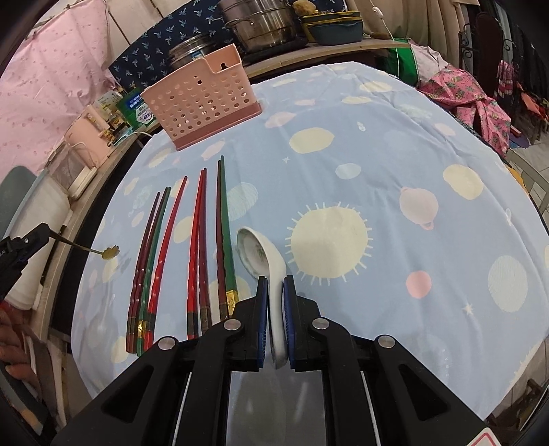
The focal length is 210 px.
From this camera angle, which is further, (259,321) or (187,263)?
(187,263)

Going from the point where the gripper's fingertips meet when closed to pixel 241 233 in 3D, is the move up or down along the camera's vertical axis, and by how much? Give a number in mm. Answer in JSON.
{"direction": "up", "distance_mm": 34}

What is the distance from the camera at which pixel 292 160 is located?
22.3cm

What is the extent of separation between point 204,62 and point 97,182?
0.469 metres

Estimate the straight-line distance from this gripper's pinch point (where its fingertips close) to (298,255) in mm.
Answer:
38

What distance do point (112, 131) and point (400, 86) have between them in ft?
4.017

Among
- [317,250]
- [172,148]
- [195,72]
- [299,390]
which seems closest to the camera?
[299,390]

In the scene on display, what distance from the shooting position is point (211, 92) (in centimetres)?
29.1

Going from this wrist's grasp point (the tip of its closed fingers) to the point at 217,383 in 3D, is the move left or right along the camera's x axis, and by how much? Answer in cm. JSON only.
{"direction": "left", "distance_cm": 1.8}

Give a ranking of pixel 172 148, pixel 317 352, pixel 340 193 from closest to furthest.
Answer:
pixel 317 352, pixel 340 193, pixel 172 148

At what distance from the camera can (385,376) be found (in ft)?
0.158

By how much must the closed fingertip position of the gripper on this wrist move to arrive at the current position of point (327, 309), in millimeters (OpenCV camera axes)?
(33, 15, 0)

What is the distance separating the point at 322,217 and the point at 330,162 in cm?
6.8

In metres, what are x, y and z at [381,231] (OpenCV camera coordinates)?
(0.079, 0.001, 0.145)

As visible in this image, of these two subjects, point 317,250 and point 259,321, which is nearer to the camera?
point 259,321

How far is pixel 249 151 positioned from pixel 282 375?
0.248 metres

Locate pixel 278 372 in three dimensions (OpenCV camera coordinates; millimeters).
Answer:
(2, 91, 114)

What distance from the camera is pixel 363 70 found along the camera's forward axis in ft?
1.146

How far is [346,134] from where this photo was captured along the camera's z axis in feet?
0.717

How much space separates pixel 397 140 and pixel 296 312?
0.208 metres

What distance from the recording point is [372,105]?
0.241 metres

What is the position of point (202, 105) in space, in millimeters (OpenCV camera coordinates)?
(-128, -218, 310)

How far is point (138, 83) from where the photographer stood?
2.960 ft

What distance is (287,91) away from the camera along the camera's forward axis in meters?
0.366

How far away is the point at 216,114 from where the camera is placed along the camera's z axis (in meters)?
0.325

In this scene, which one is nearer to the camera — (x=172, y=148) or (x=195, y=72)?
(x=195, y=72)

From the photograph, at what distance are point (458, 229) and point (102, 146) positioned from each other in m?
1.009
